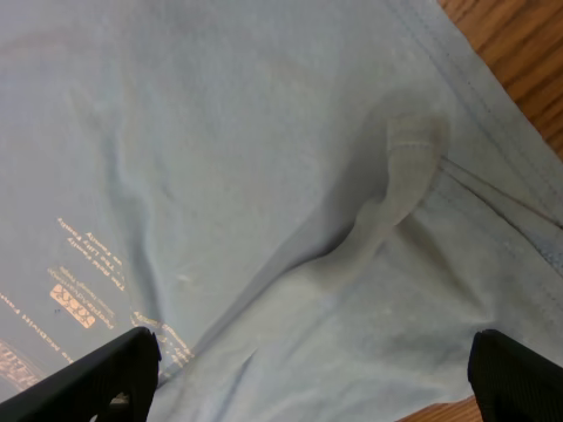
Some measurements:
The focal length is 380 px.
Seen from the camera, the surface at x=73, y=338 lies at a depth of 322 millimeters.
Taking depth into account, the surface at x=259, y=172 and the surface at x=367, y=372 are 131 millimeters apart.
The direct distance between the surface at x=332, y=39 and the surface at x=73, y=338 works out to 304 millimeters.
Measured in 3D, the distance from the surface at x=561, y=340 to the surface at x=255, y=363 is 175 millimeters.
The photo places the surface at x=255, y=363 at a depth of 252 millimeters.
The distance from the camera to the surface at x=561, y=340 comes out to 164 millimeters.
